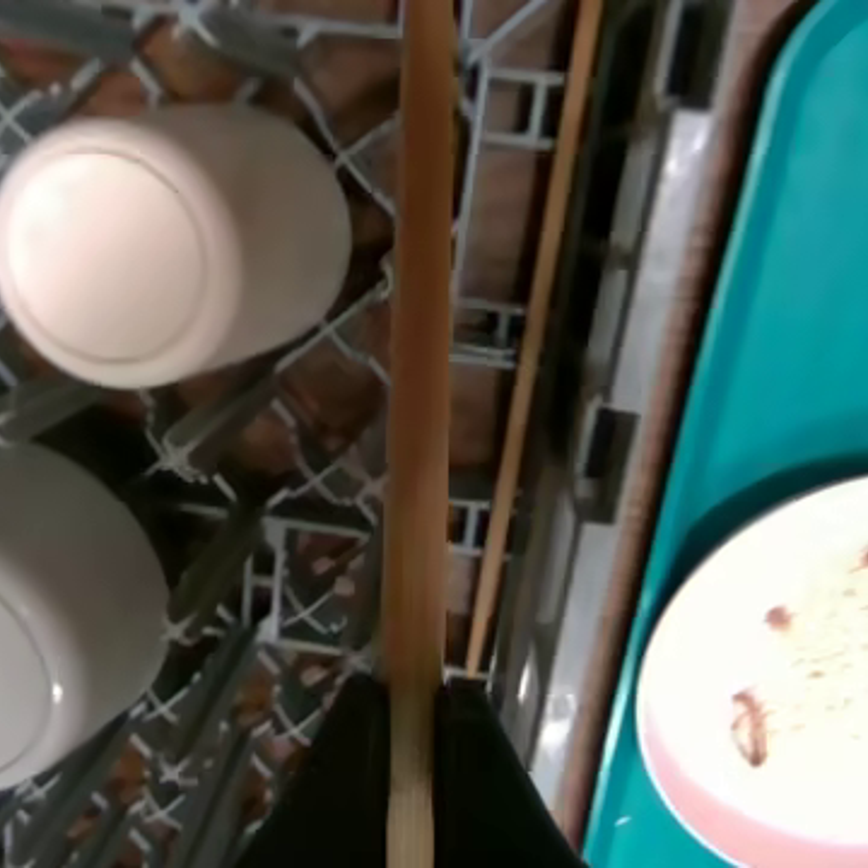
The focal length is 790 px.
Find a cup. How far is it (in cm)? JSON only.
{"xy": [165, 220], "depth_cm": 16.0}
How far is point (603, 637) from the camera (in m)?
0.313
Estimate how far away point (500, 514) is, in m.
0.276
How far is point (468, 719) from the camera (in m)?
0.079
